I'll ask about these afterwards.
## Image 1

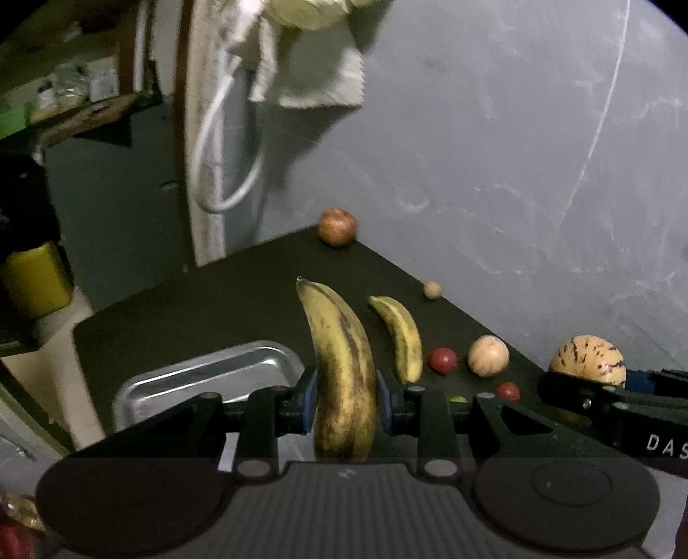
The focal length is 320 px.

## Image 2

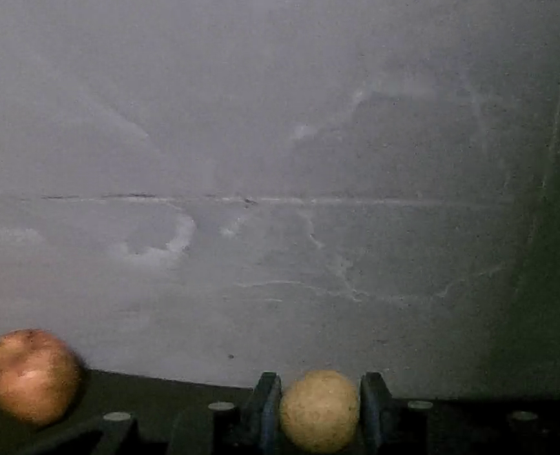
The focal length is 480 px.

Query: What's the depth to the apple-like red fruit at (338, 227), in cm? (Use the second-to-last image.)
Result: about 50.4 cm
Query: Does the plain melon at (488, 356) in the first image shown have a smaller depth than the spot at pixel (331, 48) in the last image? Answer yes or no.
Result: no
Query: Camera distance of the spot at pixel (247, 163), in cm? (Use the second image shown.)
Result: about 22.8 cm
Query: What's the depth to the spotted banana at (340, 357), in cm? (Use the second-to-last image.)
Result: about 14.6 cm
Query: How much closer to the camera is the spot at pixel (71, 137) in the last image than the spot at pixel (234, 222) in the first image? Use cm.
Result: 52.2 cm
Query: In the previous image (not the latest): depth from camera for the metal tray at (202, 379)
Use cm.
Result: about 30.7 cm
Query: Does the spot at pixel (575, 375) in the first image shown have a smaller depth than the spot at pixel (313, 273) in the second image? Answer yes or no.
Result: yes
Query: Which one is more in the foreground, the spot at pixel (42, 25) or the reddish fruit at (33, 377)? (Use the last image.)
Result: the spot at pixel (42, 25)
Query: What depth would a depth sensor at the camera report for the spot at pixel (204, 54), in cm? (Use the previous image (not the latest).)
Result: about 43.8 cm
